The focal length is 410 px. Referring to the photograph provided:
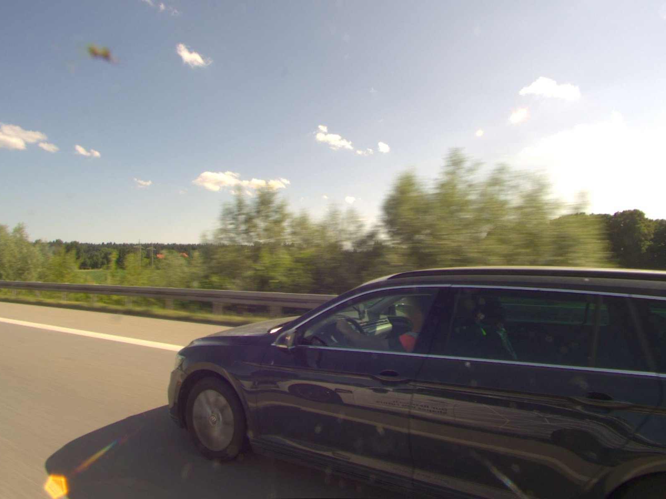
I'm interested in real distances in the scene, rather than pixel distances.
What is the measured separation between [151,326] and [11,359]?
3168mm

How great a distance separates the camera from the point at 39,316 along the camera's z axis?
10.8m

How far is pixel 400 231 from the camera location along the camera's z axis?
13.4 meters

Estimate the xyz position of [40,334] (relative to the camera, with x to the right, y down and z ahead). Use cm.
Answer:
(-603, 169, 823)

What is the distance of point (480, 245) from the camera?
1213 centimetres

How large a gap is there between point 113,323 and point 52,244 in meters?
28.2

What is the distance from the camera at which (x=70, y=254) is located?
2212cm

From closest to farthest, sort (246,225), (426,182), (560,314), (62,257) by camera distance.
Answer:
(560,314)
(426,182)
(246,225)
(62,257)

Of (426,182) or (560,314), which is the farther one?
(426,182)

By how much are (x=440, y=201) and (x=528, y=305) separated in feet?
37.9

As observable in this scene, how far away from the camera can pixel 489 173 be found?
13077mm

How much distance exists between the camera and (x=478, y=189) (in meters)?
15.3

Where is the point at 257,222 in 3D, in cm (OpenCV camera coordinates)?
(-330, -113, 1766)

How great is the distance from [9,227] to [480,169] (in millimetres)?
39053

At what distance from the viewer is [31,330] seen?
8.73m

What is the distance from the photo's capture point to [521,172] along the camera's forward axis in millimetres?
14889

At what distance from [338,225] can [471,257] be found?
632 cm

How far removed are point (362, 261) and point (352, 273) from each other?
216 cm

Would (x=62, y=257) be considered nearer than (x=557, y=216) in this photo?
No

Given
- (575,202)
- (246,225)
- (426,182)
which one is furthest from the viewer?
(246,225)

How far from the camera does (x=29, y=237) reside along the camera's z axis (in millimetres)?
31120

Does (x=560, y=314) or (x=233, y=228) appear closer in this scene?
(x=560, y=314)

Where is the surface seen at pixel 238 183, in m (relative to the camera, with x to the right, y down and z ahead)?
(-4.03, -2.72, 17.37)
